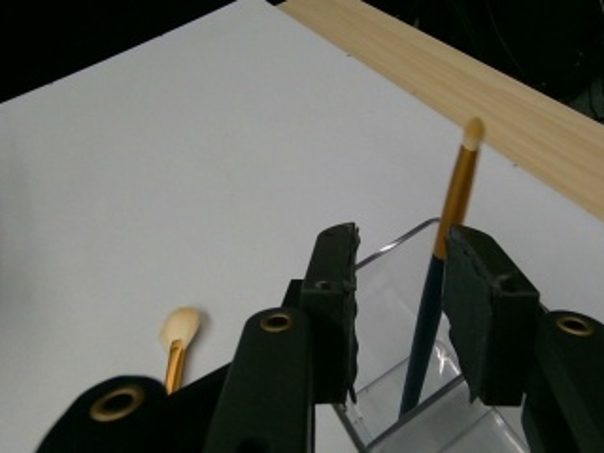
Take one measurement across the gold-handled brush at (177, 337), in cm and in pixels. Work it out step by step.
True size ≈ 3.6 cm
Endpoints: (166, 374), (186, 308)
Apparent size = sqrt((186 - 166)^2 + (374 - 308)^2) = 69 px
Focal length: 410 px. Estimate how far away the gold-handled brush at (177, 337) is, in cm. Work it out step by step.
Depth = focal length * true size / apparent size = 410 * 3.6 / 69 = 21.4 cm
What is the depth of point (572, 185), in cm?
29.1
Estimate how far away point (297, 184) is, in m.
0.293
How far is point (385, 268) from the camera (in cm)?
13.4
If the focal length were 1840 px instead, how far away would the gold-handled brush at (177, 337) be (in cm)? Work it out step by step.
Depth = focal length * true size / apparent size = 1840 * 3.6 / 69 = 96.0 cm
